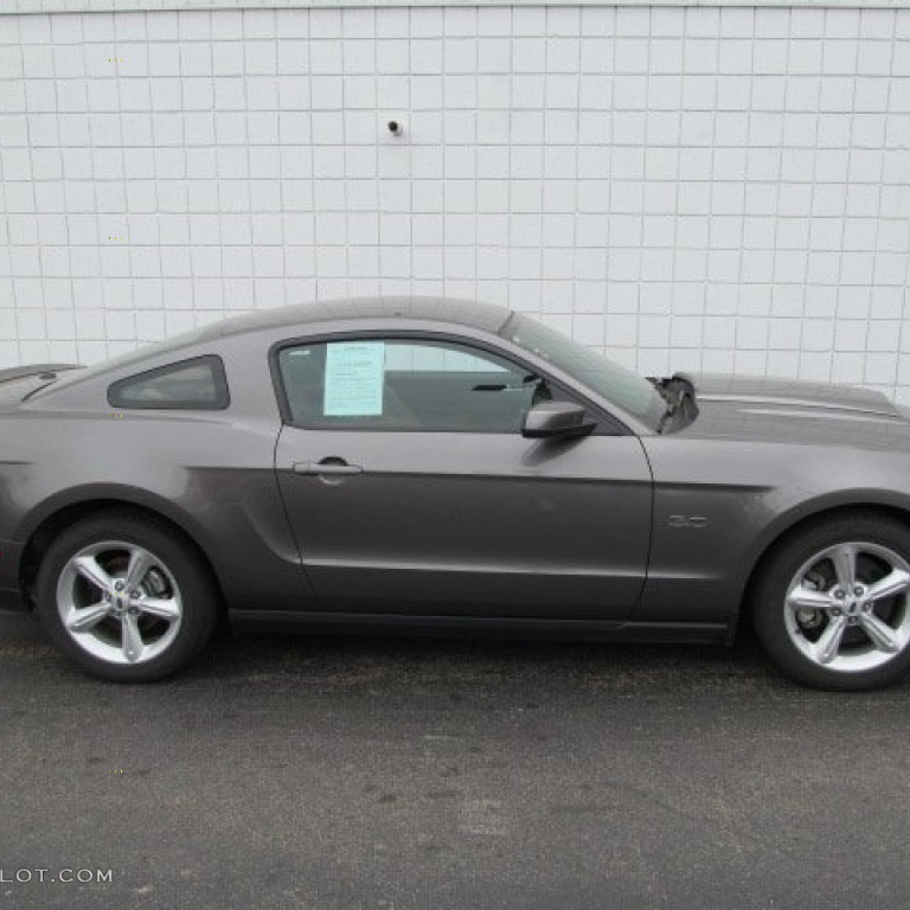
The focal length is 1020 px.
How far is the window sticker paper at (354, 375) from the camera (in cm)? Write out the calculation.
Endpoints: (354, 342), (354, 417)
Real size ~ 29.5 cm
Size in pixels = 417 - 342 = 75 px
Distance = focal length * real size / size in pixels = 1020 * 29.5 / 75 = 401.2 cm
